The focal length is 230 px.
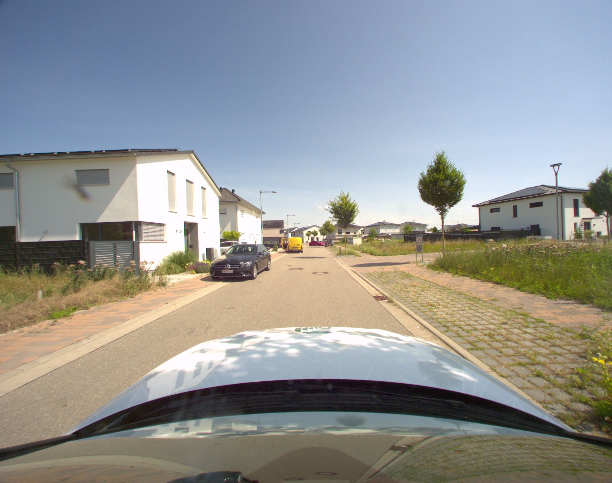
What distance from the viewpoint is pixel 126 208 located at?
1066 cm

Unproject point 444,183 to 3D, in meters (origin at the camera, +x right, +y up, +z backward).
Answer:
(7.18, 3.00, -12.26)

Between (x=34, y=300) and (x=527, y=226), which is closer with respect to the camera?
(x=34, y=300)

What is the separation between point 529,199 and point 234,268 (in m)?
40.9

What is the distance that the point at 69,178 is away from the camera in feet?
35.2

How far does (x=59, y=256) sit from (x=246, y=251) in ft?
22.6

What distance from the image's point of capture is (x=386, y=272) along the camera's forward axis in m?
9.87

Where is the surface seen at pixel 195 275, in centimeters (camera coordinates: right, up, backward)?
(-526, -159, -1052)

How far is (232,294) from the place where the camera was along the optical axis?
6.64 meters

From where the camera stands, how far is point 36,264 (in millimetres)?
7087

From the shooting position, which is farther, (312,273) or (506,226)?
(506,226)

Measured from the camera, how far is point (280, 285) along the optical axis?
7854 millimetres

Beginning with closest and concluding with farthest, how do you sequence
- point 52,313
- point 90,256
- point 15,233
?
point 52,313
point 90,256
point 15,233

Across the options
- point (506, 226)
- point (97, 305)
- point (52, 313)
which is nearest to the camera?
point (52, 313)

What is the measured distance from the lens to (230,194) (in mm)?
27150

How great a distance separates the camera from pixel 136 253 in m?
10.4

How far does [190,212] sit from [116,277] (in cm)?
907

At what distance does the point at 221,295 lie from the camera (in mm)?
6582

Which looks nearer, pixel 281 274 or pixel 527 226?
pixel 281 274

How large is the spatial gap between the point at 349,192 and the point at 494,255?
14192 mm

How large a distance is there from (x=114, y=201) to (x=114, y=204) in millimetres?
181

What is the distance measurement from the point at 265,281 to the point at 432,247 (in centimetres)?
1759

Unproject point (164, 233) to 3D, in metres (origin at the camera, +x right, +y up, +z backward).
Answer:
(-8.00, 0.38, -12.57)
